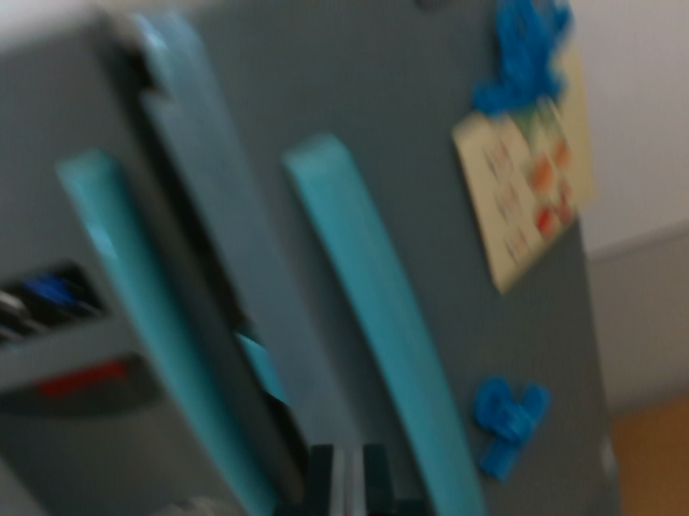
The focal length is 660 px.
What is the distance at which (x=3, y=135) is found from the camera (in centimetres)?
23.0

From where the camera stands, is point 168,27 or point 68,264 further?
point 68,264

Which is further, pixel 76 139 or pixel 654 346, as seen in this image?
pixel 654 346

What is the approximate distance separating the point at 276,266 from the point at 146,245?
0.077 metres

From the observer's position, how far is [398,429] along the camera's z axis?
234mm

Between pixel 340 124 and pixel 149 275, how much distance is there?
0.102 metres

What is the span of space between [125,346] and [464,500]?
0.148 m

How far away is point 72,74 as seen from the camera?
224 millimetres

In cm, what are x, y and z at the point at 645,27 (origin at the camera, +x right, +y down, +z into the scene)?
(21.2, -17.1, 47.6)

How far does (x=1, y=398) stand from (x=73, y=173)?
4.80 inches

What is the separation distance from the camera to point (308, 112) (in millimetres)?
183

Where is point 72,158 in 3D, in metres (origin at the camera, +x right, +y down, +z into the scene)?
(-0.098, -0.038, 0.235)

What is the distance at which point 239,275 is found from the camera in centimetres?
21.4

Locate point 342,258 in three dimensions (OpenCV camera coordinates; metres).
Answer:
(-0.002, -0.002, 0.192)

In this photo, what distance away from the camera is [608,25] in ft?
1.538

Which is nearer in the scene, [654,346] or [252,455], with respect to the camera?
[252,455]

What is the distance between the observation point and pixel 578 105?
0.902ft

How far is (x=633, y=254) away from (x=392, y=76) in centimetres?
43.6

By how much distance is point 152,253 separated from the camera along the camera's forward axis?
249 mm

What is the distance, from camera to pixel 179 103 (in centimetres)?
17.9

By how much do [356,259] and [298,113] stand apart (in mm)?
45

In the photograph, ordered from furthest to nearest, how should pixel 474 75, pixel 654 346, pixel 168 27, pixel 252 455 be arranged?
1. pixel 654 346
2. pixel 252 455
3. pixel 474 75
4. pixel 168 27

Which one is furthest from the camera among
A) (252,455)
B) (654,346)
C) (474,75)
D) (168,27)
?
(654,346)
